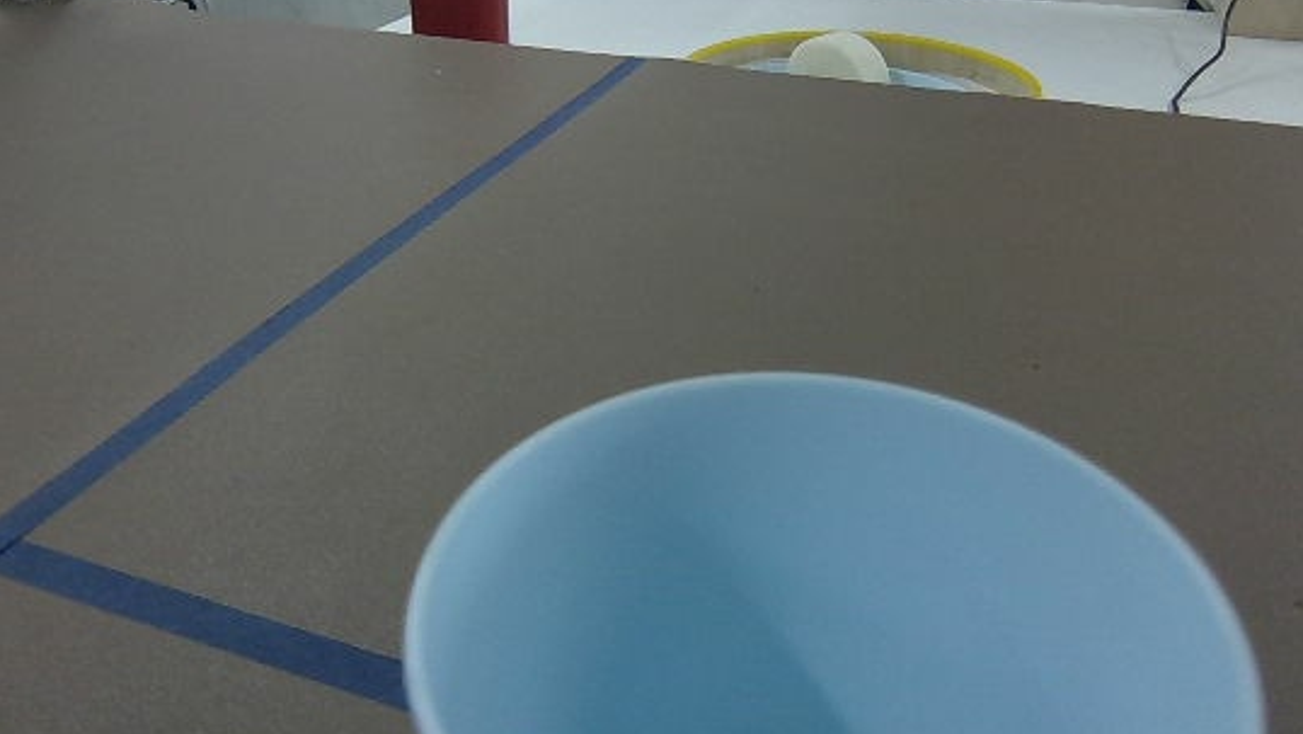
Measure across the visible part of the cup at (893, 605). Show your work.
True size ≈ 7.9 cm
Opposite edges: (410, 605), (1229, 605)
Apparent size = 1229 − 410 = 819 px
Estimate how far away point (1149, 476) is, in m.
0.263
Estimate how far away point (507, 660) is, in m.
0.126
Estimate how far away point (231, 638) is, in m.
0.221
